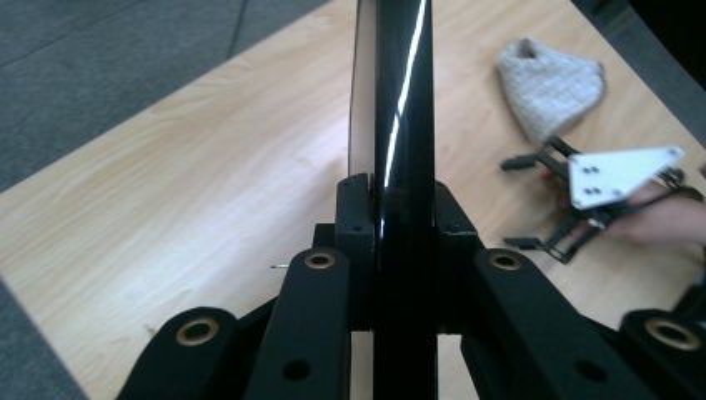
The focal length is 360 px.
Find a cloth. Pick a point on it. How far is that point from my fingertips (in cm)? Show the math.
Where the fingertips would meet: at (385, 206), depth ~ 11.2 cm
Cloth: at (551, 80), depth ~ 45.7 cm
Ahead = object depth - fingertip depth = 45.7 - 11.2 = 34.5 cm
Right of the fingertips ~ 24.3 cm
Down from the fingertips ~ -15.3 cm
Straight-line distance = sqrt(ahead**2 + right**2 + down**2) = sqrt(34.5**2 + 24.3**2 + (-15.3)**2) = 44.9 cm
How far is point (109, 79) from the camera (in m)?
1.057
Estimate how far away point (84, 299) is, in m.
0.359
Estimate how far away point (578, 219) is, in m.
0.387
